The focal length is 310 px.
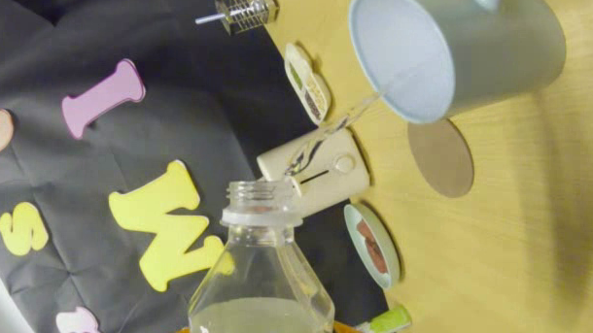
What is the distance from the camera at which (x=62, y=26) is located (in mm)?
733

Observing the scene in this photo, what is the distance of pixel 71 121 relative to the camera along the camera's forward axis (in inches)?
30.32

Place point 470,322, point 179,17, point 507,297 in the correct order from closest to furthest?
point 507,297
point 470,322
point 179,17

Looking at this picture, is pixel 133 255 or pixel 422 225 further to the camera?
pixel 133 255

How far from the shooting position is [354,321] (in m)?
0.800

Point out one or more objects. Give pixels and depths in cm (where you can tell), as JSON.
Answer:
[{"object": "cream box", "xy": [327, 173]}, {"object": "pale grey cup", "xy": [458, 44]}, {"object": "clear bottle", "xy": [260, 328]}, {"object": "round brown coaster", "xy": [439, 157], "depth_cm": 33.5}, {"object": "small wire holder", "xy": [247, 9]}, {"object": "wooden table", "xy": [555, 251]}]

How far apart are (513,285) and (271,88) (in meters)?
0.715

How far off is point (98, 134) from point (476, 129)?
0.906 meters

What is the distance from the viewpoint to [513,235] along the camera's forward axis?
0.792ft

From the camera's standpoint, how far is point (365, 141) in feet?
1.760

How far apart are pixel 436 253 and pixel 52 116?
3.599 ft

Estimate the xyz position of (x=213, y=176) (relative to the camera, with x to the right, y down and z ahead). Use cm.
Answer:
(-21.4, 2.7, 79.3)

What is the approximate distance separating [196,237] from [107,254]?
319mm

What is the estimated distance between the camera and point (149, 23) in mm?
760

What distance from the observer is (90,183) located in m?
0.787

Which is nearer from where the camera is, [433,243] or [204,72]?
[433,243]

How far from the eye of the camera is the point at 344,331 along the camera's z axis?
123mm

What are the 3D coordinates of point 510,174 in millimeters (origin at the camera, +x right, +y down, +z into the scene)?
(194, 1, 233)
